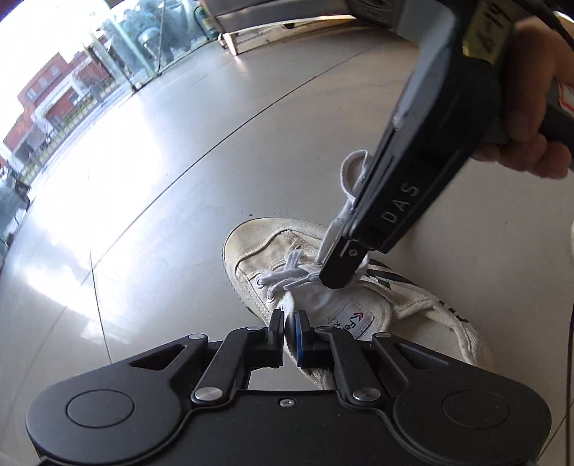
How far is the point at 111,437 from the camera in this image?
0.04 m

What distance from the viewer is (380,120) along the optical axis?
0.33 metres

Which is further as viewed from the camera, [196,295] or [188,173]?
[188,173]

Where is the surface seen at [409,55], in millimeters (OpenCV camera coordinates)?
(265, -421, 426)

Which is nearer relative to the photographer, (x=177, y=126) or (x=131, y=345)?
(x=131, y=345)

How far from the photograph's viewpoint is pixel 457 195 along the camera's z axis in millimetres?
228

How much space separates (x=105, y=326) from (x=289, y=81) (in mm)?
573

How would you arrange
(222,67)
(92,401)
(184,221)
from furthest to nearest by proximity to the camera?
(222,67)
(184,221)
(92,401)

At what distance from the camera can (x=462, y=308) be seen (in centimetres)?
17.8

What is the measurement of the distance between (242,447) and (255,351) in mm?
55

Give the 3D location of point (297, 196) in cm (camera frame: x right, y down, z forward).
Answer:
(1.2, -6.1, 30.2)

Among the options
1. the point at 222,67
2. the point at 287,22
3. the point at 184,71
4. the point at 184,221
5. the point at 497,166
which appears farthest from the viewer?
the point at 184,71

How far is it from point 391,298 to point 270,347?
0.11 metres

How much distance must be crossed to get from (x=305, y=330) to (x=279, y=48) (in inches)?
36.42

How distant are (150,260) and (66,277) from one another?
11.28 inches

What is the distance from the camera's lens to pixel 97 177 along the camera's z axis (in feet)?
2.22

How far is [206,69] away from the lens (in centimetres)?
89.9

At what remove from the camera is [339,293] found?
17.9 cm

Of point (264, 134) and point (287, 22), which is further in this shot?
point (287, 22)

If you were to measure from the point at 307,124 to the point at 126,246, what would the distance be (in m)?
0.34

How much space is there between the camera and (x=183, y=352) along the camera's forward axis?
0.261 feet

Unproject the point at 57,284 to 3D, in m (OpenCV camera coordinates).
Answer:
(-0.501, 0.074, 0.434)

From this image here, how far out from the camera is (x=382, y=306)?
0.17 m
